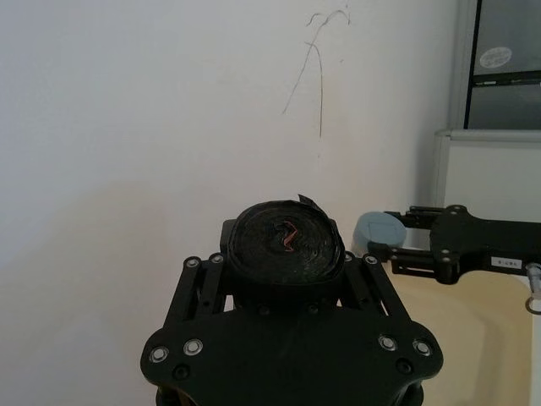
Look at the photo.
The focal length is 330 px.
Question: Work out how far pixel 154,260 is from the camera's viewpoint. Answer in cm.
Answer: 27.2 centimeters

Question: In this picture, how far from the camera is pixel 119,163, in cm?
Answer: 24.2 centimeters

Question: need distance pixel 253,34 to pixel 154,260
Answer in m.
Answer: 0.244 meters

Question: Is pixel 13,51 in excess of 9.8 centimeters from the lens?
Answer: yes

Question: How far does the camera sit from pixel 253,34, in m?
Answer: 0.341 meters

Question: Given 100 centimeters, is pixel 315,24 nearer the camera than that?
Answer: yes

